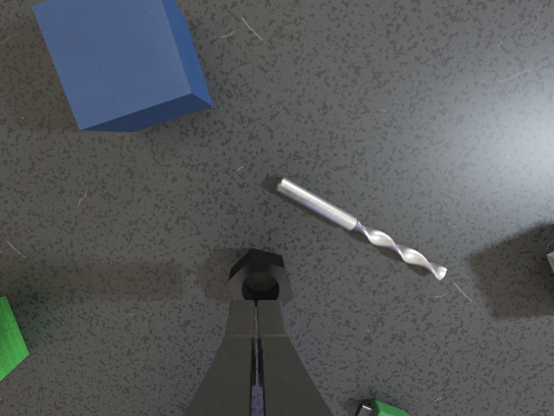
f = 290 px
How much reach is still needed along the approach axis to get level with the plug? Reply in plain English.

2.9 cm along the approach axis.

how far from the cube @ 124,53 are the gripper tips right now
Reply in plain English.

approx 10.1 cm

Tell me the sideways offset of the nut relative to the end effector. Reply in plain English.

Maybe 0.2 cm right.

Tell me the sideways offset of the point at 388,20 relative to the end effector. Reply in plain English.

Just about 5.5 cm right.

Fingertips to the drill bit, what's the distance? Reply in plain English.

Around 5.8 cm to the drill bit.

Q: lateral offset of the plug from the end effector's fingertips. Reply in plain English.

Estimate: 6.2 cm right.

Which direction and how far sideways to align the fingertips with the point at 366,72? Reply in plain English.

4.7 cm right, roughly.

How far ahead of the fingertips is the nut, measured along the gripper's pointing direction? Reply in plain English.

That'd be 2.1 cm.

